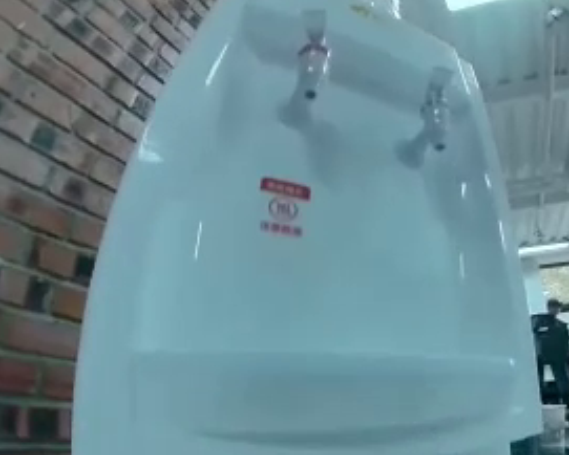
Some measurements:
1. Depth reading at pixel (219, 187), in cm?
21.2 cm
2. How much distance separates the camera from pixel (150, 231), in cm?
17.6 cm
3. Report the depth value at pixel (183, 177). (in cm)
20.2 cm
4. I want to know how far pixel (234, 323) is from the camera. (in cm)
16.8 cm
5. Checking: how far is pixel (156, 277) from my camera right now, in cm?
16.6 cm
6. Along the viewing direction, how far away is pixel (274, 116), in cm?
26.2 cm
